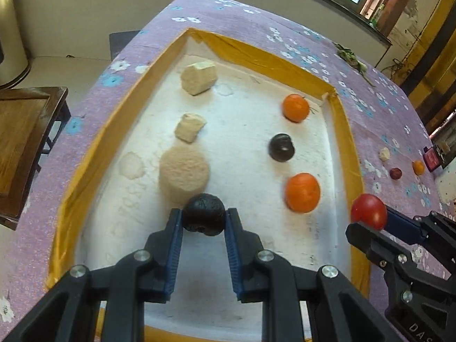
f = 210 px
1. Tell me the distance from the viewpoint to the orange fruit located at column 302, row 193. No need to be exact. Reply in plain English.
The distance from the camera to the orange fruit located at column 302, row 193 is 164 millimeters.
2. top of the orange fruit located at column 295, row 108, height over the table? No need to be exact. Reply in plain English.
The top of the orange fruit located at column 295, row 108 is 28 millimeters above the table.
